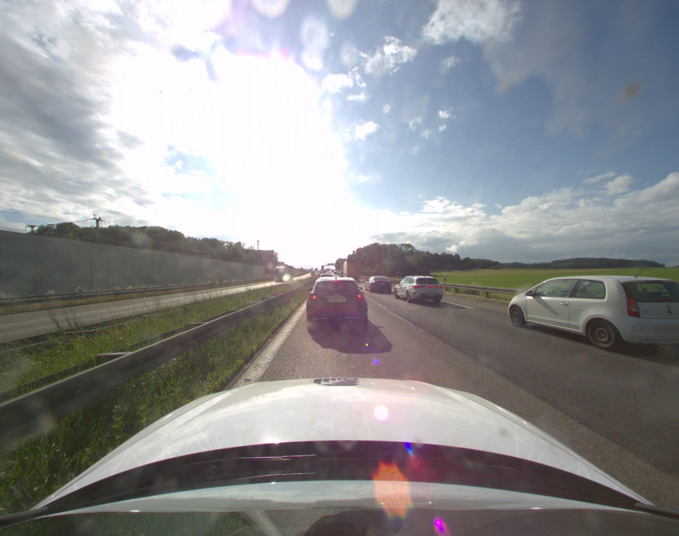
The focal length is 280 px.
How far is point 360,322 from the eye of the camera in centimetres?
796

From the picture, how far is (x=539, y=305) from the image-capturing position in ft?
23.6

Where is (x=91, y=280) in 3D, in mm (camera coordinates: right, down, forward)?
(-26098, 1324, 28354)

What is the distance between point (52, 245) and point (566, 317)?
3606cm

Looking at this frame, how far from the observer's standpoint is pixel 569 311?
20.7 ft

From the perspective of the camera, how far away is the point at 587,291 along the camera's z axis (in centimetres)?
621

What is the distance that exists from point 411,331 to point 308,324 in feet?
8.96

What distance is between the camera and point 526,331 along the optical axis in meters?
7.23

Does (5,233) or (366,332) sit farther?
(5,233)

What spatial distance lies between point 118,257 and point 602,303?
135ft

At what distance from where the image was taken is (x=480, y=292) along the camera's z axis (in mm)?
19771

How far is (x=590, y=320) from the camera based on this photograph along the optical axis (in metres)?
5.94

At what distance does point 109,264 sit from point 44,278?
744cm

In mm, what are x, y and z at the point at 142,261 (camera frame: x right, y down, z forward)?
(-26520, -846, 36443)

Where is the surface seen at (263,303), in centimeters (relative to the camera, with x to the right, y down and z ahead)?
(-246, 111, 873)

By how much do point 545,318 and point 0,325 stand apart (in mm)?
19582

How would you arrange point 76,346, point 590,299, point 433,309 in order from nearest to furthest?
point 76,346 < point 590,299 < point 433,309

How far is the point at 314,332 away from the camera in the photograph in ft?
24.7

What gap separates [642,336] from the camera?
5129 mm

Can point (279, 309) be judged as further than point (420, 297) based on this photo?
No

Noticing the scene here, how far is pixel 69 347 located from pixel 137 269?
38.3m

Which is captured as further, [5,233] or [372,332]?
[5,233]

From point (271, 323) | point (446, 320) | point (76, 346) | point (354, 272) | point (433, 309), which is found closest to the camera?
point (76, 346)
